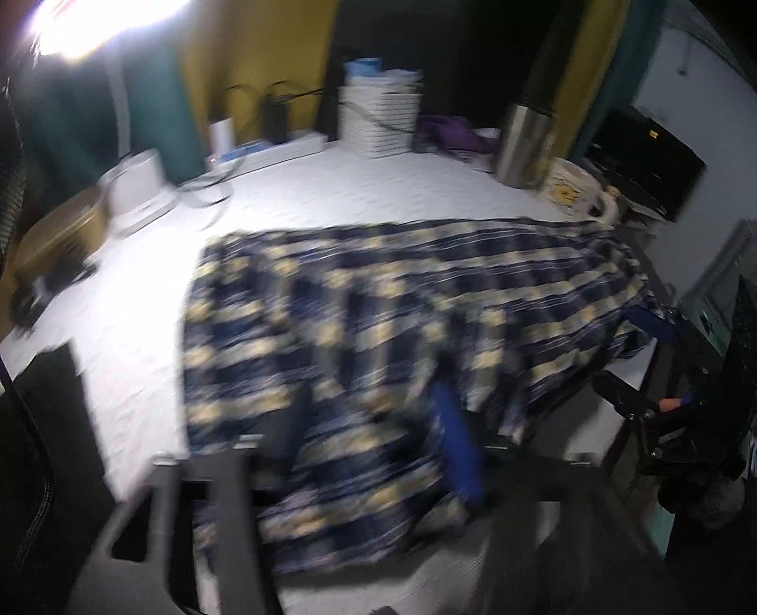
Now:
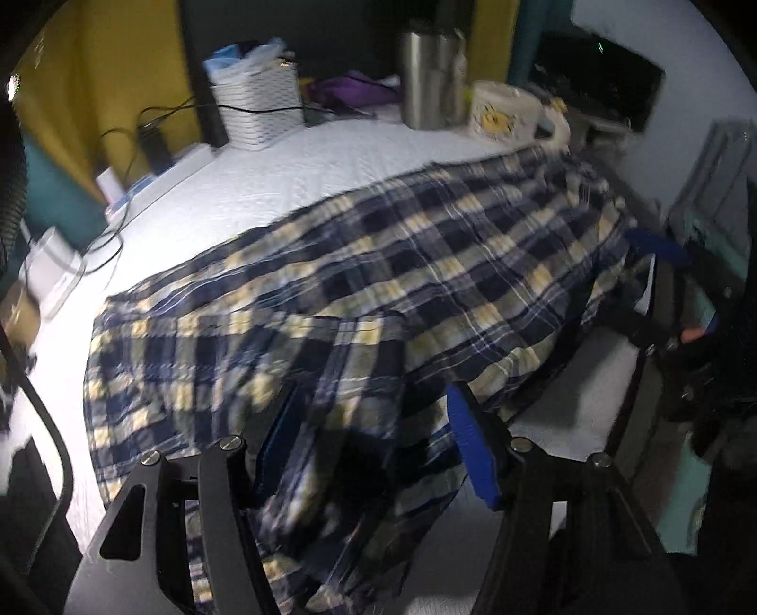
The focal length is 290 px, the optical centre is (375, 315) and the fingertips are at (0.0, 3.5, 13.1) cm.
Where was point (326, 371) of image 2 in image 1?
[471, 333]
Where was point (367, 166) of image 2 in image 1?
[466, 202]
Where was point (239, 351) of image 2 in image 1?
[398, 307]
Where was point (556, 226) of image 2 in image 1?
[601, 282]
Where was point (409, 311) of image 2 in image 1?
[512, 313]
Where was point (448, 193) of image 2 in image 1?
[533, 242]
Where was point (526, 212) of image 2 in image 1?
[582, 269]
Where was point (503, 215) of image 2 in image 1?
[567, 267]
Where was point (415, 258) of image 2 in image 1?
[513, 281]
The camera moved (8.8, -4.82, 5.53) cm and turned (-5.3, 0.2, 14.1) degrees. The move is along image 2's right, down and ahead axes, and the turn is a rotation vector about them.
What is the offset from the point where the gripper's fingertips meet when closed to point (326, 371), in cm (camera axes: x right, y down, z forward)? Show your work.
In image 1: (471, 333)
Lens distortion: small
Corrected for the turn = (471, 333) rotated by (5.3, -0.2, -14.1) degrees = (468, 283)
Shift in x = 468 − 326 = 142 px
Pixels from centre = 468 − 375 = 93 px
Depth = (focal length × move right − pixels from centre × move ahead) ÷ shift = (290 × 8.8 − 93 × 5.53) ÷ 142 = (2552 − 514.29) ÷ 142 = 2037.71 ÷ 142 = 14.4 cm
Right of the camera = (x − centre x) × depth ÷ focal length = (326 − 375) × 14.4 ÷ 290 = -2.4 cm
Down from the camera = (y − centre y) × depth ÷ focal length = (371 − 315) × 14.4 ÷ 290 = 2.8 cm
Offset = (right, down, depth) − fingertips = (-2.4, 2.8, 14.4) − (0.0, 3.5, 13.1) = (-2.4, -0.7, 1.3) cm
Between the fingers? maybe
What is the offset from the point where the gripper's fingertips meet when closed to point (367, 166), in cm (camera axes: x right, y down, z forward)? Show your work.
In image 1: (466, 202)
Lens distortion: too large to triangulate
Depth by eye ≈ 29.4 cm
Right of the camera ≈ -0.8 cm
Down from the camera ≈ -16.6 cm
Offset = (right, down, depth) − fingertips = (-0.8, -16.6, 29.4) − (0.0, 3.5, 13.1) = (-0.8, -20.1, 16.3) cm
Between the fingers? no
